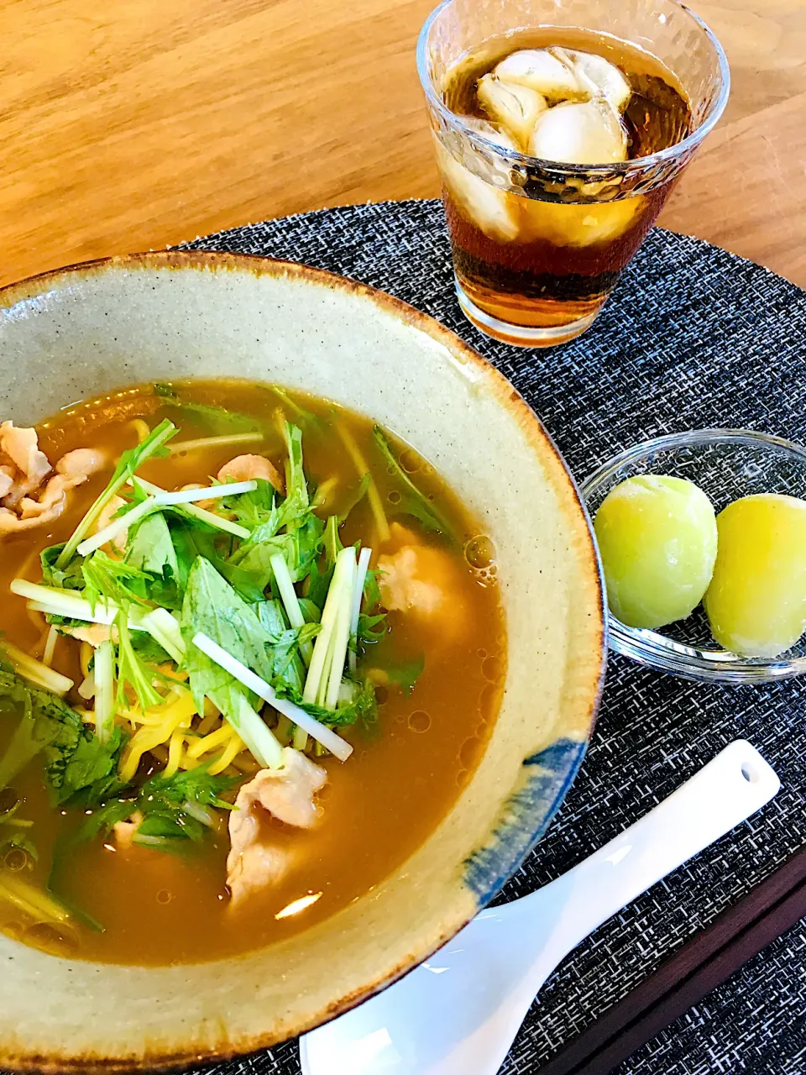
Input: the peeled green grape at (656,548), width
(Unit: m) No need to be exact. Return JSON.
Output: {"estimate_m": 0.03}
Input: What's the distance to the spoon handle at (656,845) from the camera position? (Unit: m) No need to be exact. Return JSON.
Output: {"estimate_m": 0.28}
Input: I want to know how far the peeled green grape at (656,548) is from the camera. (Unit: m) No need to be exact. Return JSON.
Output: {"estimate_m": 0.30}
